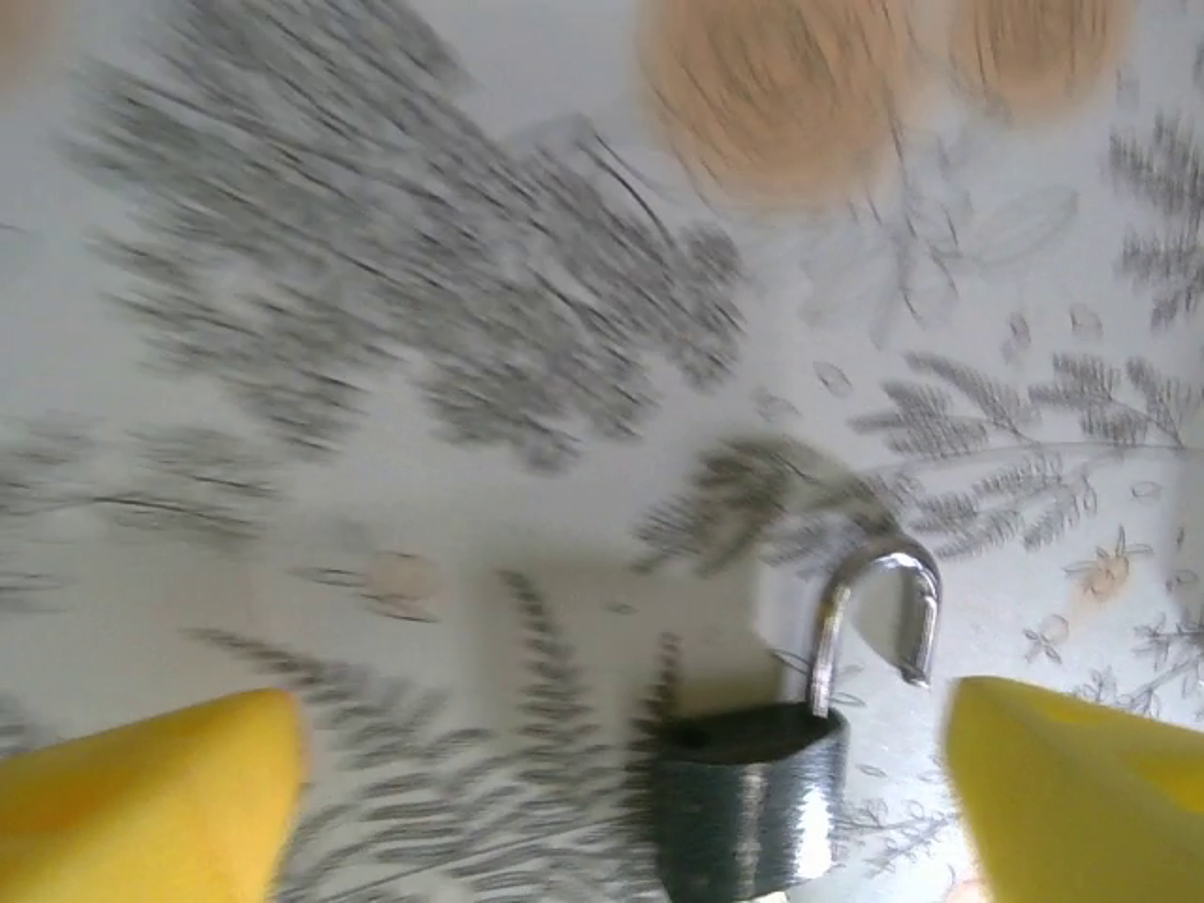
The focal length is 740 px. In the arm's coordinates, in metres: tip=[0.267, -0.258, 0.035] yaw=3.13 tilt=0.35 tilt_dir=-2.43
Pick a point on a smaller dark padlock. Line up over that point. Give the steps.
Smaller dark padlock: at (745, 781)
Spot straight below the gripper: (582, 641)
Offset right in the picture: about 0.022 m
Offset up in the picture: about -0.022 m
Picture right, in the arm's axes = (cos(yaw), sin(yaw)) = (cos(3.13), sin(3.13)) = (-1.000, 0.012)
Picture up, in the arm's axes = (-sin(yaw), cos(yaw)) = (-0.012, -1.000)
Move = offset right * picture right + offset up * picture up = 0.022 * (-1.000, 0.012) + (-0.022) * (-0.012, -1.000) = (-0.022, 0.022) m
Goal = tip + move = (0.267, -0.258) + (-0.022, 0.022) = (0.245, -0.236) m
Distance to move = sqrt((-0.022)^2 + 0.022^2) = 0.031 m
Lined up before the move (within 0.02 m)? 0.031 >= 0.02, so no
